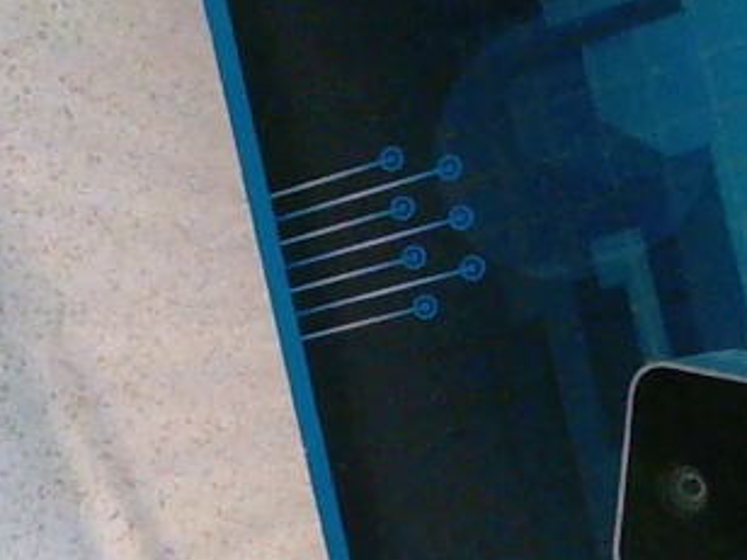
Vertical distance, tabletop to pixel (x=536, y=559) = 5.0 inches.
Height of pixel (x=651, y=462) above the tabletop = 9.0 inches.
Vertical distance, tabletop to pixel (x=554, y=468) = 6.0 inches.
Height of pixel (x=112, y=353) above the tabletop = 0.0 inches.
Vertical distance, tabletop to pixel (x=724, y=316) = 11.0 inches.
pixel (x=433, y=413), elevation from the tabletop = 3.0 inches.
